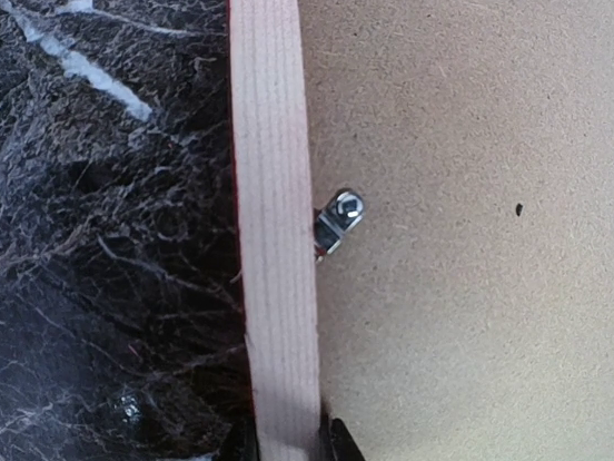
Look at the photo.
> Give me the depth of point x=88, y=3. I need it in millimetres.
~80 millimetres
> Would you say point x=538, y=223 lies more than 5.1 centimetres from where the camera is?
yes
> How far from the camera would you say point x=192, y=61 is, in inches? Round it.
~4 inches
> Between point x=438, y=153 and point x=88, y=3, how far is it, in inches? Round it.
~4 inches
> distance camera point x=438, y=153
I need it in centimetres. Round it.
~10 centimetres
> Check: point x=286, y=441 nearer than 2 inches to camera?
no
